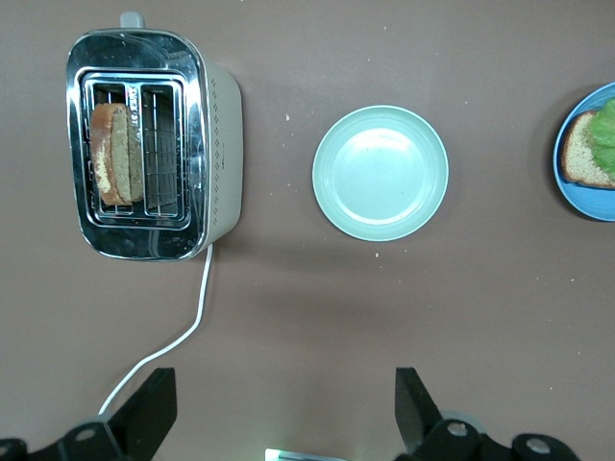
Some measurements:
To reach the mint-green plate at pixel [381, 163], the bread slice at pixel [579, 168] would have to move horizontally in the image, toward the left.
Horizontally in the image, the toaster at pixel [183, 100] is, relative to the bread slice at pixel [579, 168], to the left.
